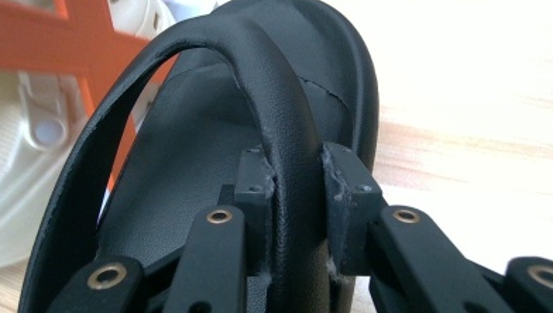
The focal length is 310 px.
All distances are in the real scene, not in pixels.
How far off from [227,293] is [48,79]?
200 mm

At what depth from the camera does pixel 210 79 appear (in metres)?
0.168

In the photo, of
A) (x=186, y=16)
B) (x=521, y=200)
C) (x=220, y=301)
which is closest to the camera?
(x=220, y=301)

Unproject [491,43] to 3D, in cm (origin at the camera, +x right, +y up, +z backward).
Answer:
(16.3, 8.6, -23.2)

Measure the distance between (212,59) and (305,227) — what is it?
126 mm

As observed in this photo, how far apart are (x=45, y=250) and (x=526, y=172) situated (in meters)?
0.257

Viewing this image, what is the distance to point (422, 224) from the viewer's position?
0.067 m

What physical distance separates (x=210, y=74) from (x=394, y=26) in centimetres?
17.4

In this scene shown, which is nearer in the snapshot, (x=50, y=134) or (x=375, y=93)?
(x=375, y=93)

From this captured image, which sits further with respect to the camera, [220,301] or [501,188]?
[501,188]

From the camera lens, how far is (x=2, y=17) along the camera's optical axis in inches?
5.22

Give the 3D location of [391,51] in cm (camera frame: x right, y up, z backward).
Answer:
(9.3, 8.5, -24.7)

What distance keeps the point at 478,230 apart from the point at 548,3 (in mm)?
194

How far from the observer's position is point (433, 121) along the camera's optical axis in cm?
21.4

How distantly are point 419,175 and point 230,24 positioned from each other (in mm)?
154

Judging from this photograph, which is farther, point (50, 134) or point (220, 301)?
point (50, 134)

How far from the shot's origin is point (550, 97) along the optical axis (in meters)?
0.205

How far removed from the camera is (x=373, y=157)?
0.132 metres

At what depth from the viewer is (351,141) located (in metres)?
0.126

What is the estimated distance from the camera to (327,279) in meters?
0.085

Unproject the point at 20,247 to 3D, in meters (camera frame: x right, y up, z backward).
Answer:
(-0.169, -0.060, -0.198)

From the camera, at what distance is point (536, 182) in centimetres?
18.5

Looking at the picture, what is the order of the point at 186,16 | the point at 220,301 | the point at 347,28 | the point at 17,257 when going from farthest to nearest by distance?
the point at 186,16, the point at 17,257, the point at 347,28, the point at 220,301
